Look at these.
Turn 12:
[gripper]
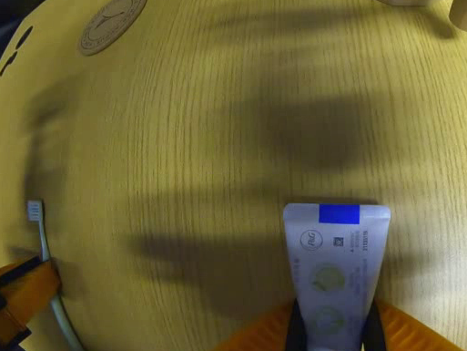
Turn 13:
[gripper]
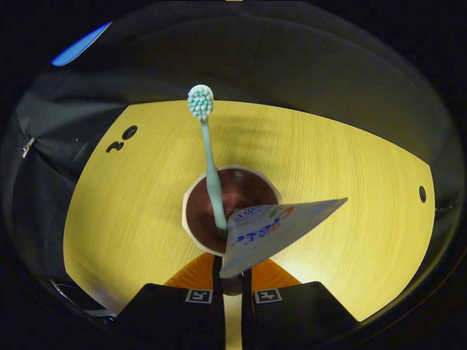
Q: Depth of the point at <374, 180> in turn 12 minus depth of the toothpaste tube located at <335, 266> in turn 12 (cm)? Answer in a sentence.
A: From the viewpoint, the point at <374, 180> in turn 12 is farther than the toothpaste tube located at <335, 266> in turn 12 by approximately 3.2 cm.
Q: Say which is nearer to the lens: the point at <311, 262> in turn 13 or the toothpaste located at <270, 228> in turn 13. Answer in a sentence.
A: Between the toothpaste located at <270, 228> in turn 13 and the point at <311, 262> in turn 13, the nearer to the camera turns out to be the toothpaste located at <270, 228> in turn 13.
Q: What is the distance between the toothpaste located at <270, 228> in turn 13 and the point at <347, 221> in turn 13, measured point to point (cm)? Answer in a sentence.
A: A straight line from the toothpaste located at <270, 228> in turn 13 to the point at <347, 221> in turn 13 would be 23.1 cm long.
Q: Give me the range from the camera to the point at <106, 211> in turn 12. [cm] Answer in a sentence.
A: Seen from the camera, the point at <106, 211> in turn 12 lies at a depth of 20.5 cm.
